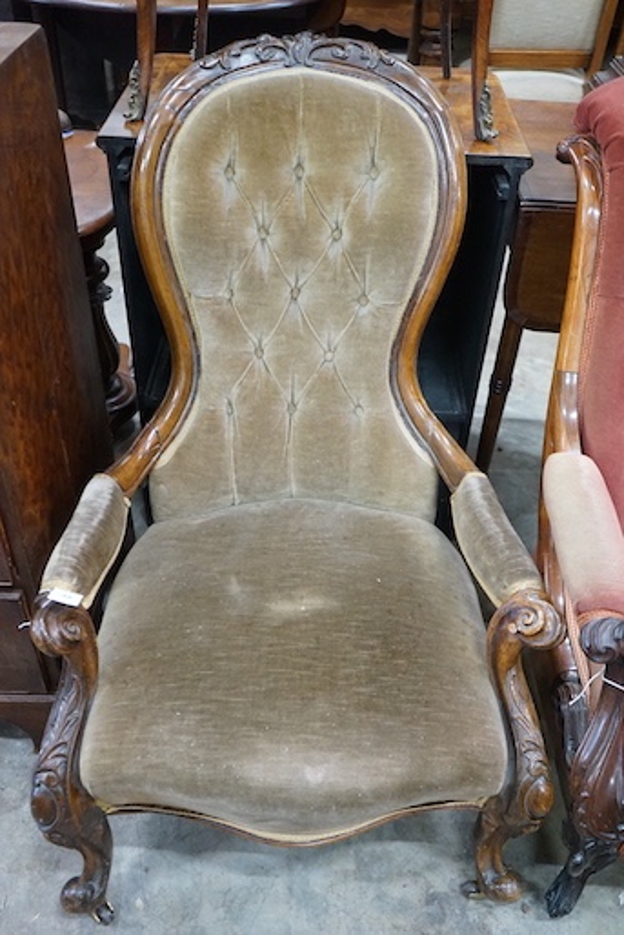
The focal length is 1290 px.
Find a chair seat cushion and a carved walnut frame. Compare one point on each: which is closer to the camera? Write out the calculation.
Chair seat cushion: pixel (295, 672), depth ~ 165.9 cm
Carved walnut frame: pixel (148, 448), depth ~ 187.1 cm
Compare the depths: 165.9 < 187.1
Answer: chair seat cushion
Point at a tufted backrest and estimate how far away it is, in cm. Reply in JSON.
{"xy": [299, 281], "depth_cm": 184.6}
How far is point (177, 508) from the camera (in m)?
1.928
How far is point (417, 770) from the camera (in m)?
1.597
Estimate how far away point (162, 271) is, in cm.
182.2
